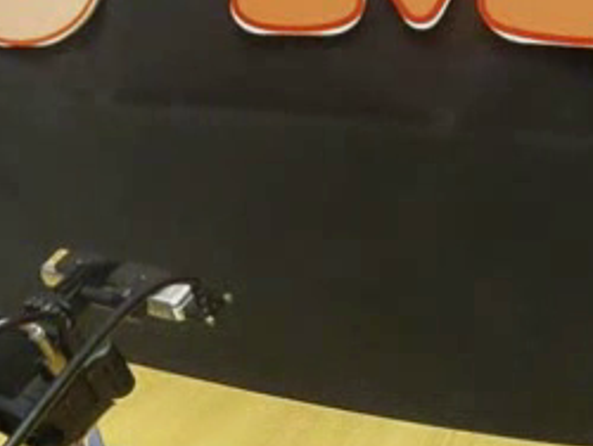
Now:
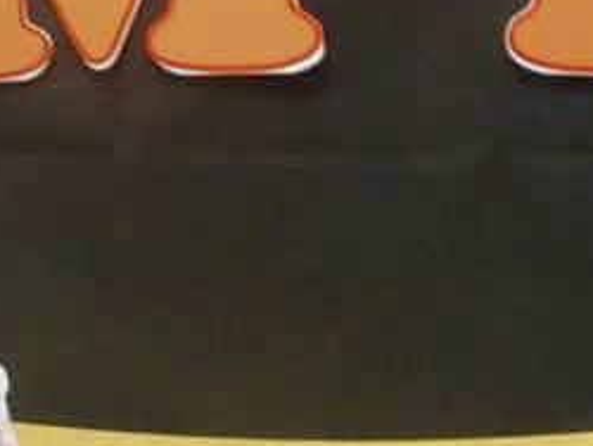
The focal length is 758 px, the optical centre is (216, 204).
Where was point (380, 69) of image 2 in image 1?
out of view
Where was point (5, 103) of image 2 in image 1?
[309, 57]
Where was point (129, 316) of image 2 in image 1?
[432, 304]
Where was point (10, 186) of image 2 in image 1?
[311, 156]
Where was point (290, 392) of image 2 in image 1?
[590, 402]
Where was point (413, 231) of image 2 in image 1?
out of view
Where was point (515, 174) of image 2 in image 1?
out of view
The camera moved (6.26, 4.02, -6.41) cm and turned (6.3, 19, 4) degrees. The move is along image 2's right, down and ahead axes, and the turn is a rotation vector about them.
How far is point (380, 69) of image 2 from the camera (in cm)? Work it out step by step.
In image 1: out of view, so can't triangulate
Estimated depth ≈ 59.2 cm
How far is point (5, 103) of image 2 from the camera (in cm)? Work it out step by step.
In image 1: (309, 57)
Lens distortion: too large to triangulate
Estimated depth ≈ 67.3 cm
